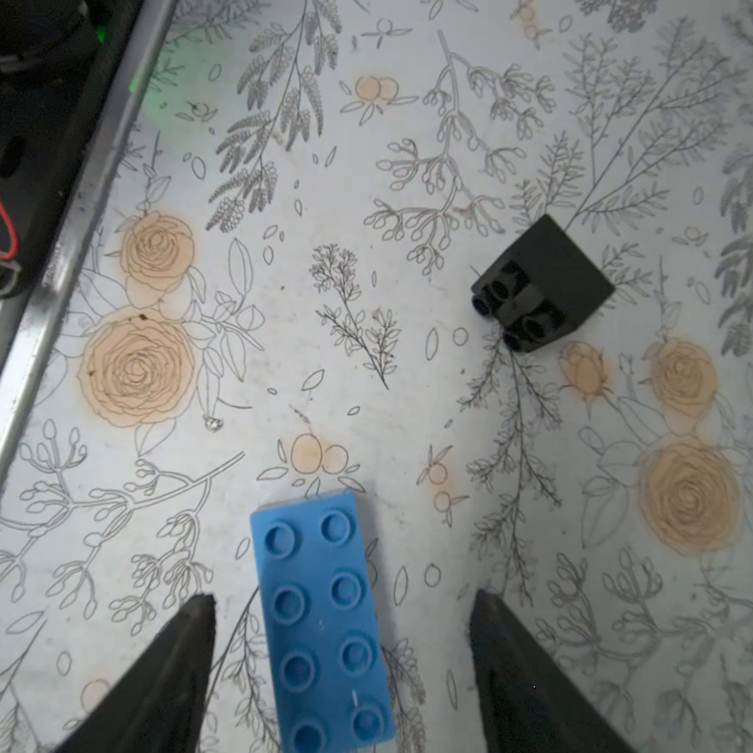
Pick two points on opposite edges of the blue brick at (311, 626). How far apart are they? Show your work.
True size ≈ 3.1 cm
Edge pixels: (266, 634), (375, 617)
Apparent size = √((375 − 266)² + (634 − 617)²) = 110 px
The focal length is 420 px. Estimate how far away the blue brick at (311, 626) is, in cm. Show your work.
Depth = focal length × true size / apparent size = 420 × 3.1 / 110 = 11.8 cm
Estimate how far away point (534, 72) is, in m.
0.179
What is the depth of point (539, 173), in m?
0.172
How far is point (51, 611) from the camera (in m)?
0.134
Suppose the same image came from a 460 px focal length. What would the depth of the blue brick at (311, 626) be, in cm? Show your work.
Depth = focal length × true size / apparent size = 460 × 3.1 / 110 = 13.0 cm
